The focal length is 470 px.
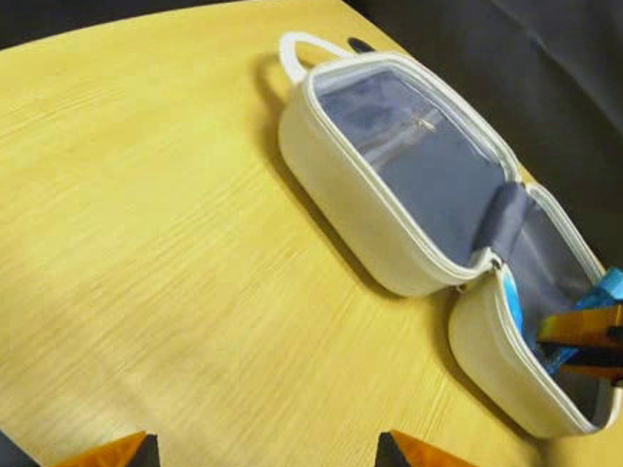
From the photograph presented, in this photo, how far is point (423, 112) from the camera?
1.435ft

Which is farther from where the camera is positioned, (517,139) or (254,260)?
(517,139)

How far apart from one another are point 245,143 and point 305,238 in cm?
9.1

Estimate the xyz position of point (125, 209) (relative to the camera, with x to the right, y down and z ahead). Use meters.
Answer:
(-0.102, -0.015, 0.233)

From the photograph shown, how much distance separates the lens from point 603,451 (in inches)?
16.43

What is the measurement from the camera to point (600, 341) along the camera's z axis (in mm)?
300

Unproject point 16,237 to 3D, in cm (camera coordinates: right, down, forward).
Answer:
(-14.2, 0.0, 18.6)

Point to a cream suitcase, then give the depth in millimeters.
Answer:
(373, 205), 287 millimeters

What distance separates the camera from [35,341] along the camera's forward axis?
0.168 m

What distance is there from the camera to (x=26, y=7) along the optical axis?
0.566m

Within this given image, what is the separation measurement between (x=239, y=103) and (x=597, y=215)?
25.55 inches

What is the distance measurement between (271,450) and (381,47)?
61.9cm

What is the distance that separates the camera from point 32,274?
0.599 ft

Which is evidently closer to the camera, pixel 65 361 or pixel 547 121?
pixel 65 361

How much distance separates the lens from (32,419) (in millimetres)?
148

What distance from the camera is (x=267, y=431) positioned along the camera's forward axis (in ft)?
0.696

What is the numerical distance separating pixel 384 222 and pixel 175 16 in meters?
0.285

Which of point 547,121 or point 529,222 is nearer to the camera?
point 529,222

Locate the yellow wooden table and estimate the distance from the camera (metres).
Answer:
(113, 205), 0.230 metres
